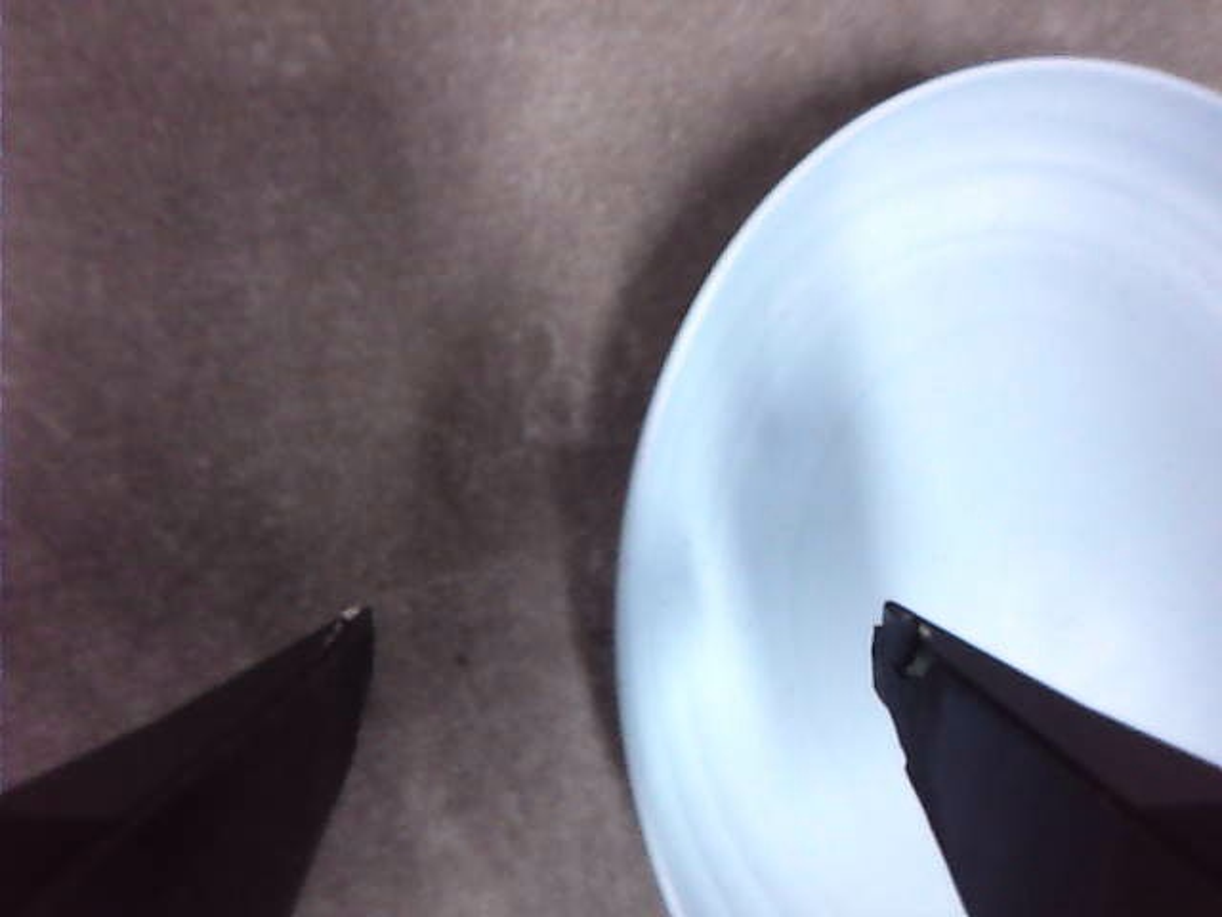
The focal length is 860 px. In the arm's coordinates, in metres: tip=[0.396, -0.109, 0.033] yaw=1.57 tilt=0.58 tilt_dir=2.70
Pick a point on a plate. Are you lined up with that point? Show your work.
Plate: at (940, 390)
Where the gripper would land: (585, 629)
Error right in the image ~ 0.075 m
Error up in the image ~ 0.049 m
Image right, in the arm's axes = (cos(yaw), sin(yaw)) = (cos(1.57), sin(1.57)) = (0.001, 1.000)
Image up, in the arm's axes = (-sin(yaw), cos(yaw)) = (-1.000, 0.001)
Move = error right * image right + error up * image up = 0.075 * (0.001, 1.000) + 0.049 * (-1.000, 0.001) = (-0.049, 0.075) m
Goal = tip + move = (0.396, -0.109) + (-0.049, 0.075) = (0.347, -0.034) m
Length of the move = sqrt((-0.049)**2 + 0.075**2) = 0.090 m
Lined up (within 0.02 m)? 0.090 >= 0.02, so no
